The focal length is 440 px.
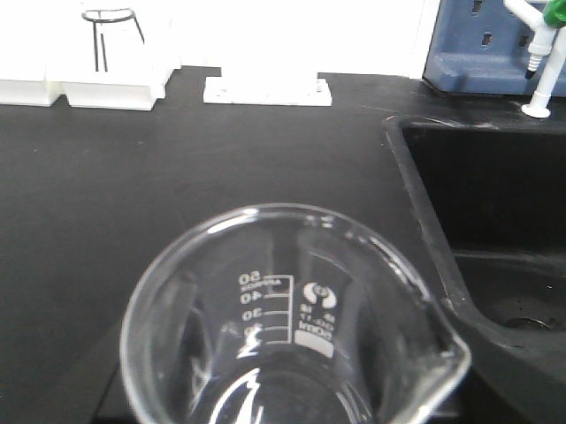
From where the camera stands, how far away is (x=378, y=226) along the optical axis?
1.663ft

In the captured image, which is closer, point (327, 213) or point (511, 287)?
point (327, 213)

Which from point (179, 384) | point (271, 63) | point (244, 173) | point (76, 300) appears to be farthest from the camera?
point (271, 63)

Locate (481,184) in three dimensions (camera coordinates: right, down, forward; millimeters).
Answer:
(351, -22, 779)

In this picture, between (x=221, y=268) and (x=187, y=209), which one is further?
(x=187, y=209)

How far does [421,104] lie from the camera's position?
782 millimetres

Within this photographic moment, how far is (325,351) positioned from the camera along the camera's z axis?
0.12 m

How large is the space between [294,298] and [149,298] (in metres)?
0.04

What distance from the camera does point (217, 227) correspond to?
11.2 cm

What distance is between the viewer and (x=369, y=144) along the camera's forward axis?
663mm

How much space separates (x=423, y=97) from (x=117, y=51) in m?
0.54

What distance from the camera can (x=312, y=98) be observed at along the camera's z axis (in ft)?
2.51

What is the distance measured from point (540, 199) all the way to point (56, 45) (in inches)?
33.39

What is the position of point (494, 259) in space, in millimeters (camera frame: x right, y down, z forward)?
(415, 123, 865)

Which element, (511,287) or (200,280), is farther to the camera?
(511,287)

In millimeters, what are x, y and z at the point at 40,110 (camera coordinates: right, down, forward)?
(-384, -136, 701)

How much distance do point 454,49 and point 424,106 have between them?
0.15m

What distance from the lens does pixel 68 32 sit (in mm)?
704

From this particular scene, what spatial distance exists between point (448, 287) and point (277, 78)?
471mm

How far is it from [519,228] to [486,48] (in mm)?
345

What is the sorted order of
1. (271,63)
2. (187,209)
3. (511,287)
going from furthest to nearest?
(511,287), (271,63), (187,209)

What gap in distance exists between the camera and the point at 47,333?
374 millimetres

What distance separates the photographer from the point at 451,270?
1.485 ft
